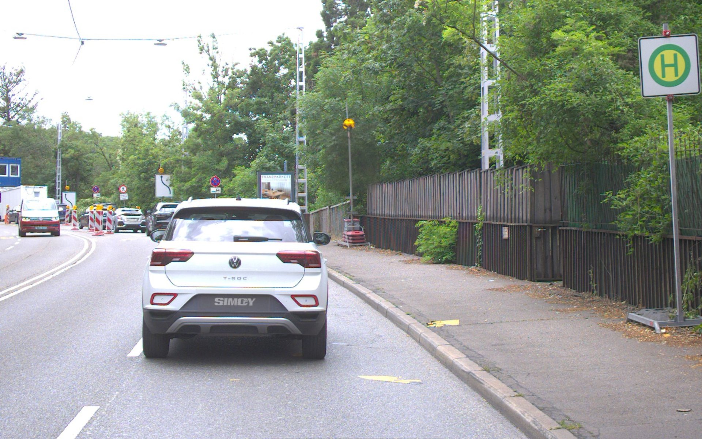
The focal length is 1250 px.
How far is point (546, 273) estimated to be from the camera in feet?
67.5

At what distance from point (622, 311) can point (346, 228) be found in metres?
30.7

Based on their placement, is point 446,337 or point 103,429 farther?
point 446,337

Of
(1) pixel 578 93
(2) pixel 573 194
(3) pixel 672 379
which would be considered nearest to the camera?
(3) pixel 672 379

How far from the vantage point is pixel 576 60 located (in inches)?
641

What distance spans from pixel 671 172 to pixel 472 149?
17.9m

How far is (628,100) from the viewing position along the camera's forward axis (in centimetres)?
1523

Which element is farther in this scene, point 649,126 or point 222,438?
point 649,126

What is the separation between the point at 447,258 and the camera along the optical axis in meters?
26.9

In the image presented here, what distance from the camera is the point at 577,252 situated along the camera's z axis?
18260 millimetres

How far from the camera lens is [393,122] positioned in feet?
131

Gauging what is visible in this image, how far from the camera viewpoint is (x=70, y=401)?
9628 millimetres

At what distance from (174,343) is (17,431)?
338cm

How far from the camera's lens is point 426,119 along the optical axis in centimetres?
3882

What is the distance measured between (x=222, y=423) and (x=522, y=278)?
1357 cm

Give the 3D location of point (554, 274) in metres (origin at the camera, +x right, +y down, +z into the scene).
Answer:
(3.38, 0.96, 20.55)

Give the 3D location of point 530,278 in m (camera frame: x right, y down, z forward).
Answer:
(3.06, 1.06, 21.13)

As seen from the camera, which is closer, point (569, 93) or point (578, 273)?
point (569, 93)

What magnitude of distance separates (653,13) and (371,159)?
863 inches

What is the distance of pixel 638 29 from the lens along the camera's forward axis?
16361 millimetres

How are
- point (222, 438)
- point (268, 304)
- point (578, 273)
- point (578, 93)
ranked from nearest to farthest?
point (222, 438)
point (268, 304)
point (578, 93)
point (578, 273)

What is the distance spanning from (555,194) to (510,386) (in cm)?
1111

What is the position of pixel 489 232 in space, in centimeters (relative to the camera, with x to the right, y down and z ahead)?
(275, 34, 2435)
